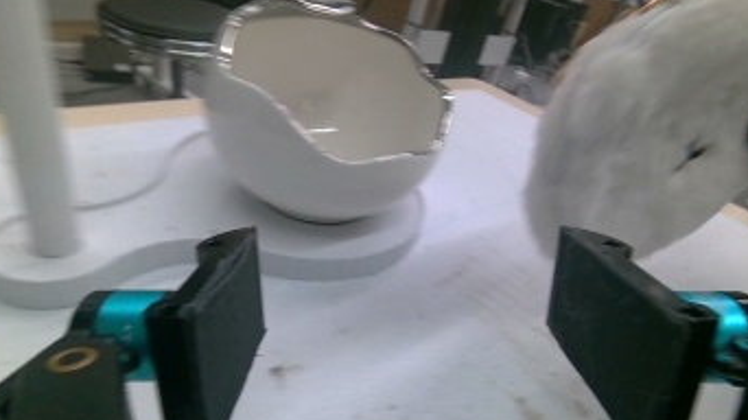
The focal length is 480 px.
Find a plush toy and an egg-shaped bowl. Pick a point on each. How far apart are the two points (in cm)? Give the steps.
Plush toy: pixel (668, 125), depth ≈ 20.4 cm
Egg-shaped bowl: pixel (329, 114), depth ≈ 31.5 cm
Difference across the image ≈ 15.9 cm
Depth difference = 31.5 - 20.4 = 11.1 cm
Straight-line distance = sqrt(difference across the image^2 + depth difference^2) = sqrt(15.9^2 + 11.1^2) = 19.4 cm
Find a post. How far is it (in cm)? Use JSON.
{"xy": [18, 114], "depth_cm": 17.3}
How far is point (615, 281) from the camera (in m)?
0.09
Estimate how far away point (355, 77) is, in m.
0.31
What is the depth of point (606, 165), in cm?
20.8
